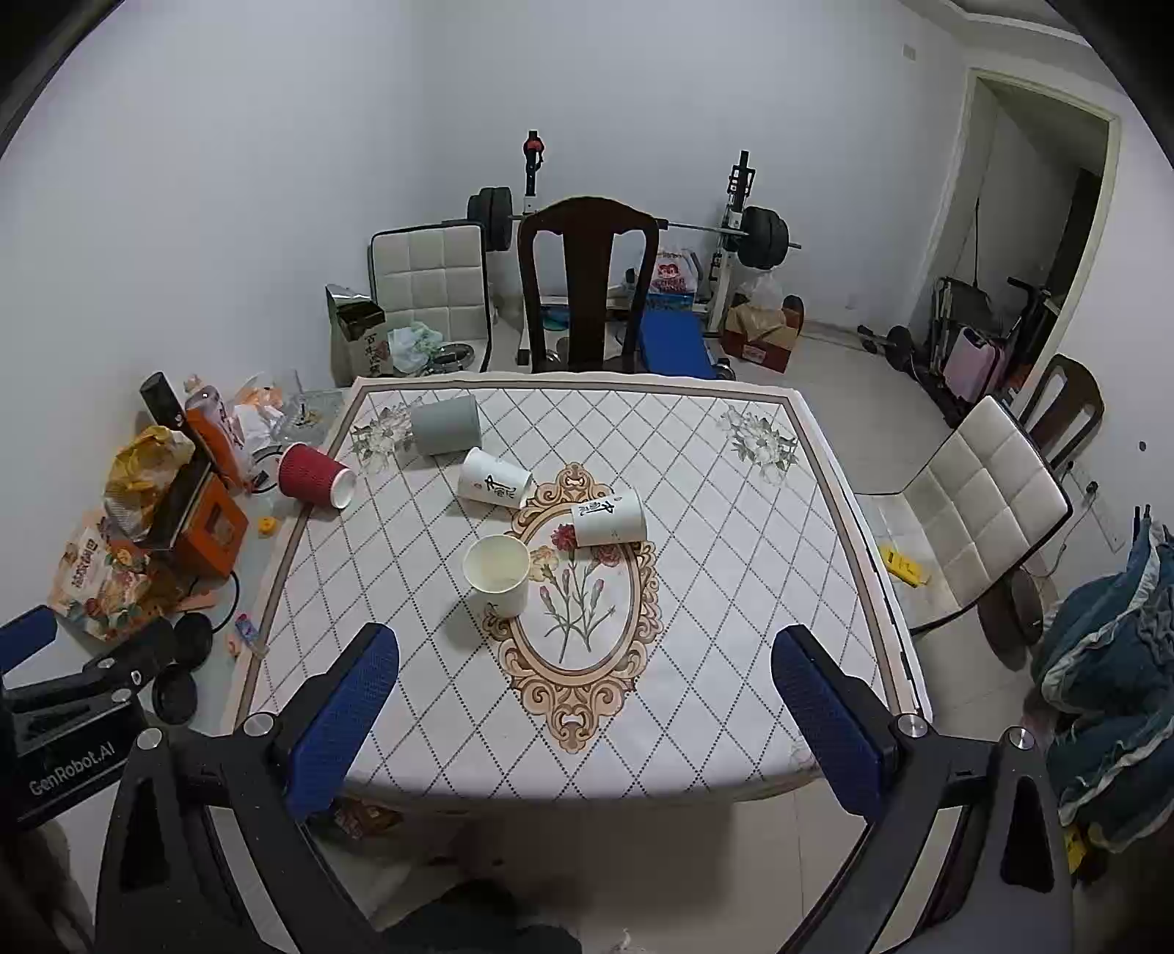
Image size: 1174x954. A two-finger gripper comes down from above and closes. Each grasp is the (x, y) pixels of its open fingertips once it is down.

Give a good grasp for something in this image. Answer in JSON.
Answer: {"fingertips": [[462, 587], [538, 569]]}

